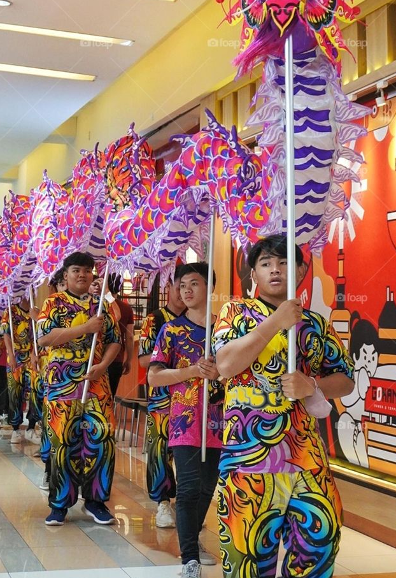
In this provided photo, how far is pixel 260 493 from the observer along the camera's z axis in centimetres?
297

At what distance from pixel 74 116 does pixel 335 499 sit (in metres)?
10.1

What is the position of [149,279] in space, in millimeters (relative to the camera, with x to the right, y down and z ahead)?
(-278, -55, 5130)

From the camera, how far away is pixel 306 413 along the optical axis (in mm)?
3074

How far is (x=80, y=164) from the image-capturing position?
616cm

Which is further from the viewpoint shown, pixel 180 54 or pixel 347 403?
pixel 180 54

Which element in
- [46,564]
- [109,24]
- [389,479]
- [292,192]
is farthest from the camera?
[109,24]

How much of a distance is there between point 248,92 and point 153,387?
3006 mm

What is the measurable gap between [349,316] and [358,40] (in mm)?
1745

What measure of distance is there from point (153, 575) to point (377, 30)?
11.1 ft

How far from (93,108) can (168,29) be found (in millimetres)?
3829

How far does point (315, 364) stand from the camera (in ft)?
10.4

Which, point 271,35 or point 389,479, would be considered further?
point 389,479

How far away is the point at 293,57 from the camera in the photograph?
10.3ft

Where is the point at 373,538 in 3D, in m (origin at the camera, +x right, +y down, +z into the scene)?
(1.02, 1.45, 5.23)

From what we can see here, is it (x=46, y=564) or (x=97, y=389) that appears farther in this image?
(x=97, y=389)

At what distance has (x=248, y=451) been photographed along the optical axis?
9.82 ft

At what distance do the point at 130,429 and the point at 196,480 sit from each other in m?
5.50

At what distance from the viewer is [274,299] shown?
314cm

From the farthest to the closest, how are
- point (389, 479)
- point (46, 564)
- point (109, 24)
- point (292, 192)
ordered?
point (109, 24) → point (389, 479) → point (46, 564) → point (292, 192)

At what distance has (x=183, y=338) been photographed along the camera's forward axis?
4459 millimetres

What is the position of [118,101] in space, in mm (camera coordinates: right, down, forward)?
(-930, -2186, 10251)

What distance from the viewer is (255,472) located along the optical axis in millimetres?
2979
